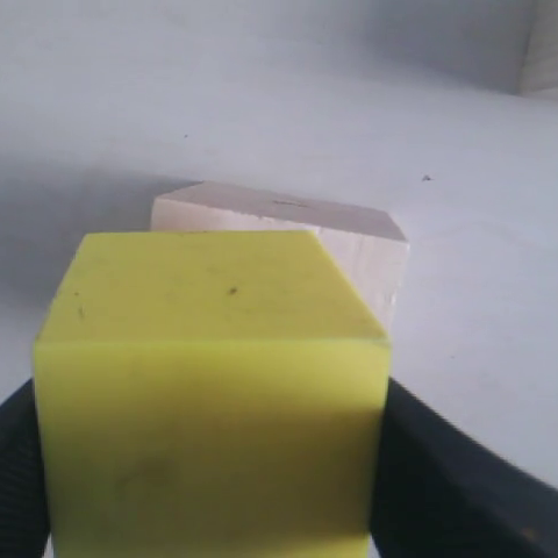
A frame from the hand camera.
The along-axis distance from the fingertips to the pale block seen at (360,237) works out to 6.2cm.
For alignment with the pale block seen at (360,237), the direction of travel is right.
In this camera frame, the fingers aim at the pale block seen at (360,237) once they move up.
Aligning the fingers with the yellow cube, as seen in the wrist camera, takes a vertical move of 2.7cm up.
